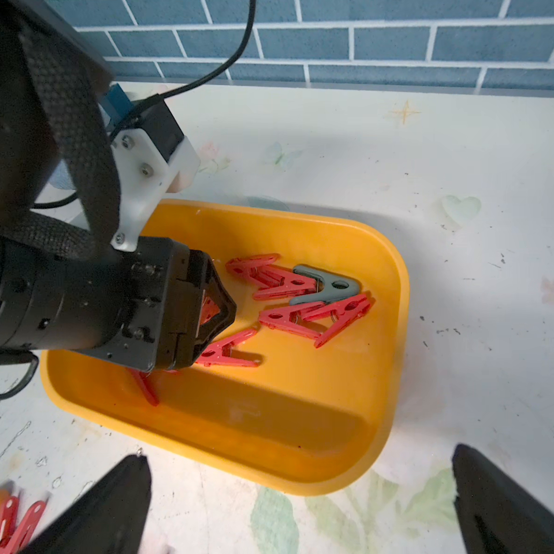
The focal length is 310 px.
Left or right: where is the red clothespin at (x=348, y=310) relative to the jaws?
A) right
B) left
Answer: A)
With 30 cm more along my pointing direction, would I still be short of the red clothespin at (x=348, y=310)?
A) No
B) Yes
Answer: A)
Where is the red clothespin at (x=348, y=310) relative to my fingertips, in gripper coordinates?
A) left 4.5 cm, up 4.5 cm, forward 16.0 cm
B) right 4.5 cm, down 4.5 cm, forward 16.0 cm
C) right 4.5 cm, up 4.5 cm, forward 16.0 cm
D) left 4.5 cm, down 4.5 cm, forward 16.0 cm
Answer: B)
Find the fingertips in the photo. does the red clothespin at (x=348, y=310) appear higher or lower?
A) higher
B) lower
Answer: A)
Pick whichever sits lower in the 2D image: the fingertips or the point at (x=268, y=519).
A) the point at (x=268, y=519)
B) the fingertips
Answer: A)
